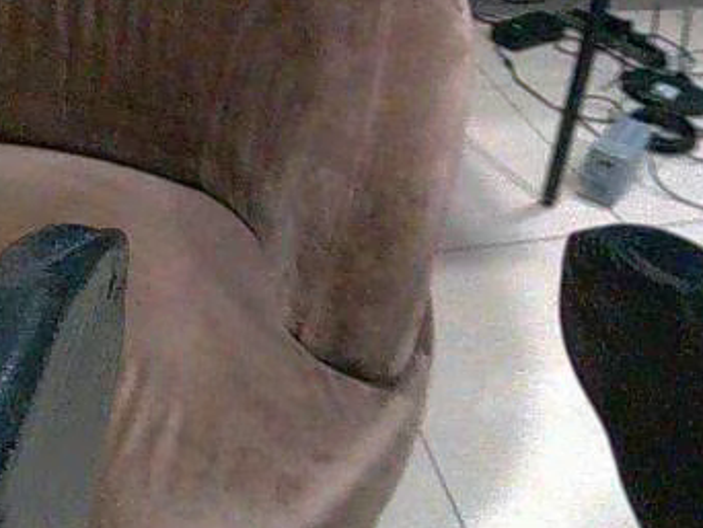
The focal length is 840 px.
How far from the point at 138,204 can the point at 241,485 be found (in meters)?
0.337

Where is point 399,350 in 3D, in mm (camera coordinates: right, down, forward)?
(37, 69, 694)

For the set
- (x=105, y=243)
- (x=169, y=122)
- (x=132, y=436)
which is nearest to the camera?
(x=105, y=243)

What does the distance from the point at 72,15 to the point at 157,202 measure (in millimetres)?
215

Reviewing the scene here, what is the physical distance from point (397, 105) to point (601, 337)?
1.790 feet

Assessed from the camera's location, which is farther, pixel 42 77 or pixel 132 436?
pixel 42 77

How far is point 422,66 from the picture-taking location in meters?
0.640

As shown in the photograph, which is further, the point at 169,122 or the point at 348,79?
the point at 169,122

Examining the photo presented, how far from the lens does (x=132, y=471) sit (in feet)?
1.995

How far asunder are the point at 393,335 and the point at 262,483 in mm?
152

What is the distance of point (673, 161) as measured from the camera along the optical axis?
5.584 feet

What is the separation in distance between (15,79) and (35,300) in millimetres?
882

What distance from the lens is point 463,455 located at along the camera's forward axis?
1116mm

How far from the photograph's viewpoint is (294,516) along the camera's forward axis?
636 millimetres

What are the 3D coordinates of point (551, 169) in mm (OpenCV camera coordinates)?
(352, -170, 1508)

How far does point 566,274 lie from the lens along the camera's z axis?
110mm

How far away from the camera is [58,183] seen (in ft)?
2.782

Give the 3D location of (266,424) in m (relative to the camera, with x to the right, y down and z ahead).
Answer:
(-0.069, 0.125, 0.666)

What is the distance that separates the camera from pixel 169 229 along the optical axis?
2.674 ft

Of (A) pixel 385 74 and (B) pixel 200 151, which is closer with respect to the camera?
(A) pixel 385 74

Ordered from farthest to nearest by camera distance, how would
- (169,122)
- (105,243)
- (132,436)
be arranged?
(169,122) > (132,436) > (105,243)

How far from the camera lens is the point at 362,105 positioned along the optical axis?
2.087 feet

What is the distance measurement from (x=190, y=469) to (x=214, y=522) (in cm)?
4.2
